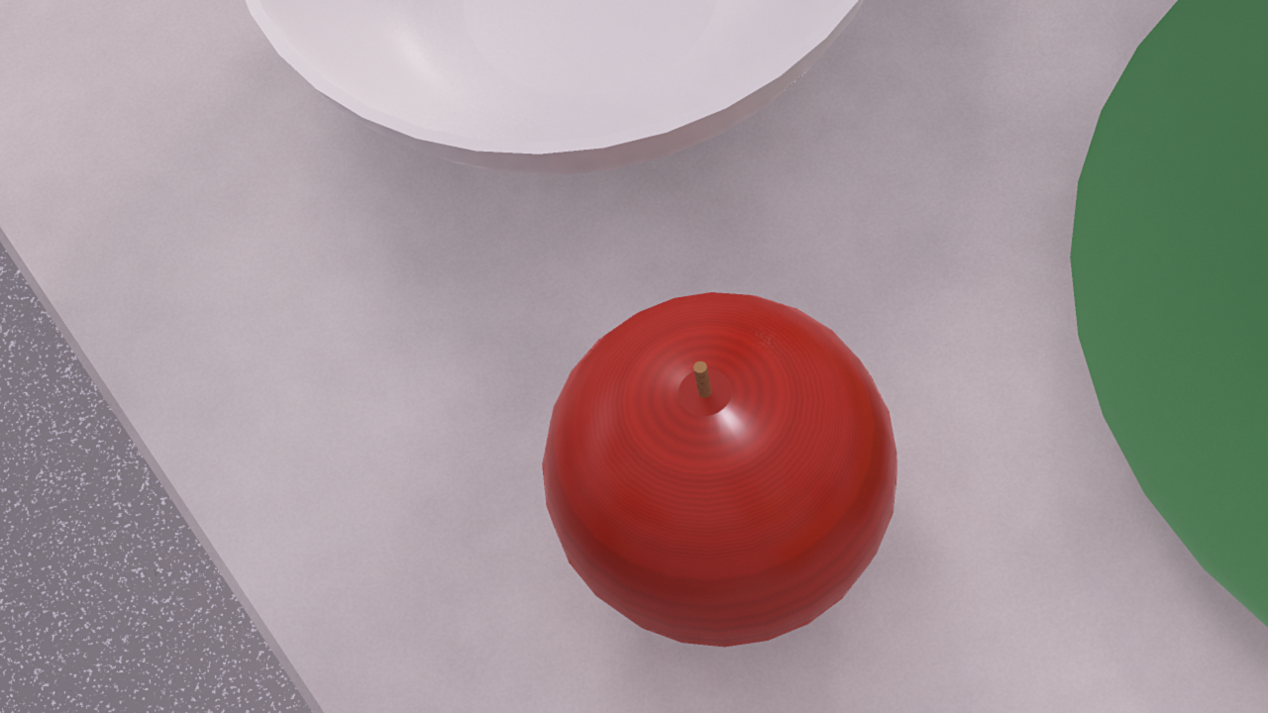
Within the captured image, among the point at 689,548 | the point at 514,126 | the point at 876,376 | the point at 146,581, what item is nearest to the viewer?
the point at 689,548

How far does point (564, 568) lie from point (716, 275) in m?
0.080

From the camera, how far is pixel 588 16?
566 mm

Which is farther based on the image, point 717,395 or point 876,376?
point 876,376

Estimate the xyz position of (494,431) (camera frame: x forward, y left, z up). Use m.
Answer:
(0.517, 0.031, -0.017)

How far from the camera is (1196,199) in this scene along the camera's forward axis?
512 mm

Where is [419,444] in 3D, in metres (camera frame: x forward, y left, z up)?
(0.518, 0.049, -0.020)

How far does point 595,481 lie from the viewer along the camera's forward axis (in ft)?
1.455

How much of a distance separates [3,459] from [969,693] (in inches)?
34.78

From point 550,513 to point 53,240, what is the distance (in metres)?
0.167

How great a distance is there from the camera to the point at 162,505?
4.031ft

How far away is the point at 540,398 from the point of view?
520 millimetres

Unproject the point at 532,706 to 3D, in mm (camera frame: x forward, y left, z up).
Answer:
(484, 21, -74)

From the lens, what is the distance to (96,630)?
1198 mm

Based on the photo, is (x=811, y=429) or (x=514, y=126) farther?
(x=514, y=126)

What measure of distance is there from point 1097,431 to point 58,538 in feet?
2.750

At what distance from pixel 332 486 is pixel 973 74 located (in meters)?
0.181

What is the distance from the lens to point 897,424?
1.661 feet

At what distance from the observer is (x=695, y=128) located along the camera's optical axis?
19.50 inches

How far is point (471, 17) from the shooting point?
0.570m

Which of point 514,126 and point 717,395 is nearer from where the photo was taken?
point 717,395

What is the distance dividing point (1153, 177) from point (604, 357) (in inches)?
5.59

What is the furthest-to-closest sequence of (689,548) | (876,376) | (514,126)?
(514,126) → (876,376) → (689,548)
